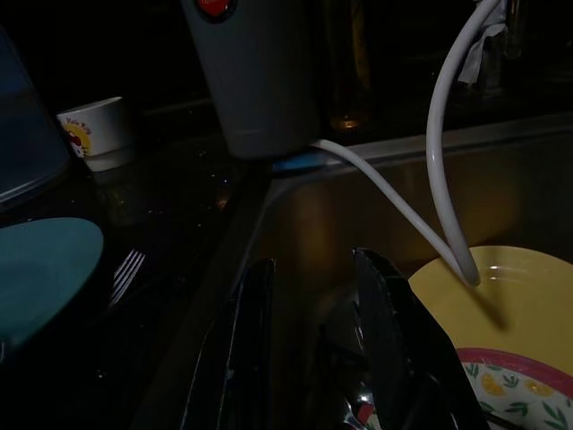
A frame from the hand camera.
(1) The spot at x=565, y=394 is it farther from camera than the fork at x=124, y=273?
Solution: yes
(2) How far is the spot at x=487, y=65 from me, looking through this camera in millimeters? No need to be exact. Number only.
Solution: 365
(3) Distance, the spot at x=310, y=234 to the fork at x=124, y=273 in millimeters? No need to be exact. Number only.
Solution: 199
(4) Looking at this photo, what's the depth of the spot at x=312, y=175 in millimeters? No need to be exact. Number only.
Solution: 387
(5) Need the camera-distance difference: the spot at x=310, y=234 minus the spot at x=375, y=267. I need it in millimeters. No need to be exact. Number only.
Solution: 287
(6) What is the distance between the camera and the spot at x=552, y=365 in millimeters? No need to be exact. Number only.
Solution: 299
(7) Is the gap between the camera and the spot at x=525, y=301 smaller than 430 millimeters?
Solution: yes
